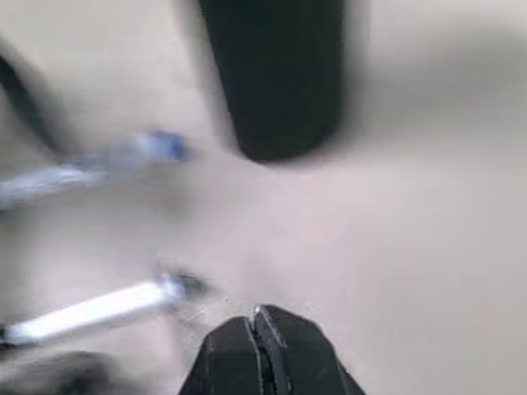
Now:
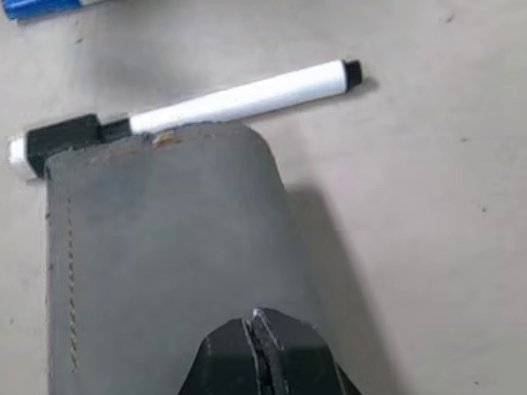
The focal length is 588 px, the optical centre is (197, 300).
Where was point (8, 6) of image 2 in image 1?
out of view
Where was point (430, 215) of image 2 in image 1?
out of view
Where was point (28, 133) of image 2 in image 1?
out of view
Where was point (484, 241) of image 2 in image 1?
out of view
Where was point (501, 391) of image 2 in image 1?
out of view
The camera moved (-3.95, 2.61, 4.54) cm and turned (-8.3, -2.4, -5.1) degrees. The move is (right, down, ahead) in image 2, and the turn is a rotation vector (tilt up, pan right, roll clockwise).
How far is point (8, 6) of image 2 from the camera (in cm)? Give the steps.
Same point in image 1: out of view, so can't triangulate
Depth by eye ≈ 23.9 cm
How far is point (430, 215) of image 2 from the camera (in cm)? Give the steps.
Same point in image 1: out of view, so can't triangulate
Depth by eye ≈ 15.2 cm
